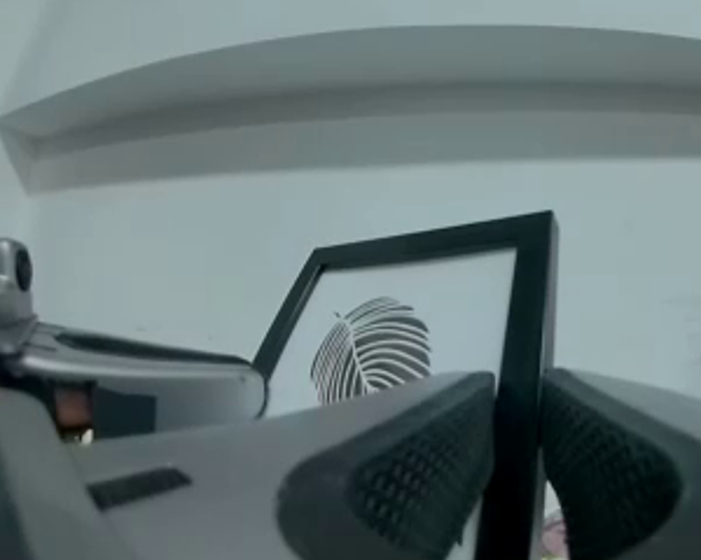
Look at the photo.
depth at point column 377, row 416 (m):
0.089
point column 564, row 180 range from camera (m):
0.482
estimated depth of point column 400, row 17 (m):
0.413
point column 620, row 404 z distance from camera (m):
0.072
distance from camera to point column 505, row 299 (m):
0.128
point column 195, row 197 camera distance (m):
0.704
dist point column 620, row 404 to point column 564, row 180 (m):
0.529
